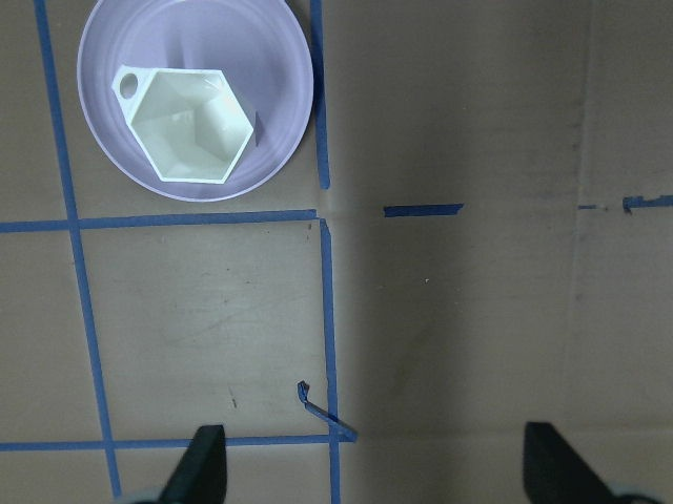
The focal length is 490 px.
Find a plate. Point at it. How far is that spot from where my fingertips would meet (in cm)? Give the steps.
Where the fingertips would meet: at (376, 428), depth ≈ 16.0 cm
Plate: at (248, 39), depth ≈ 42.1 cm
Forward = object depth - fingertip depth = 42.1 - 16.0 = 26.1 cm
Right of the fingertips ≈ -9.2 cm
Down from the fingertips ≈ -24.2 cm
Total distance = √(forward² + right² + down²) = √(26.1² + (-9.2)² + (-24.2)²) = 36.8 cm
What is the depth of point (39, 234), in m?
0.466
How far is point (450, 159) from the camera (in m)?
0.447
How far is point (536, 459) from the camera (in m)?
0.136
